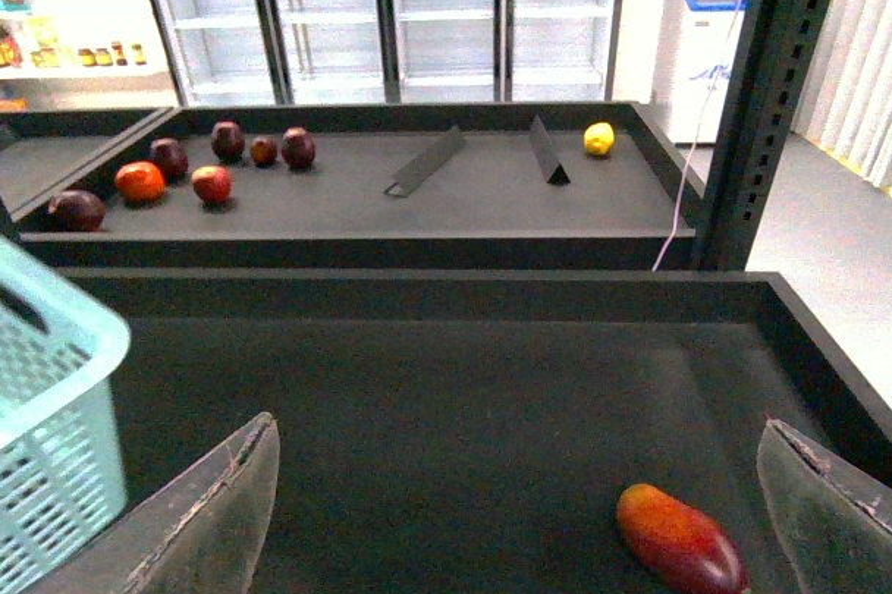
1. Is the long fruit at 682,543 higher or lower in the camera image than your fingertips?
lower
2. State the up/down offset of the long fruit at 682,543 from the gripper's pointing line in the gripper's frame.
down by 33.8 cm
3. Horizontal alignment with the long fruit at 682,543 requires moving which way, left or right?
right
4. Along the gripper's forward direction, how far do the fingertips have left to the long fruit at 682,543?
24.2 cm
